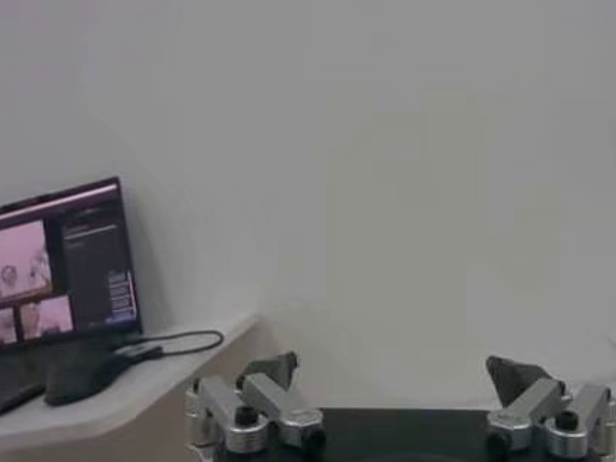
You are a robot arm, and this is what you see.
**Which of these two is further from the camera: the spot at (83, 90), the spot at (409, 228)?**
The spot at (83, 90)

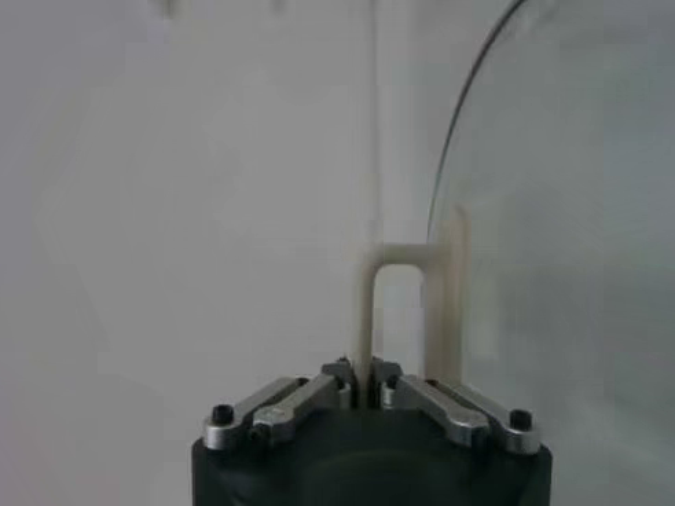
**Which of these two is further from the camera: the spot at (509, 213), the spot at (44, 333)?**
The spot at (44, 333)

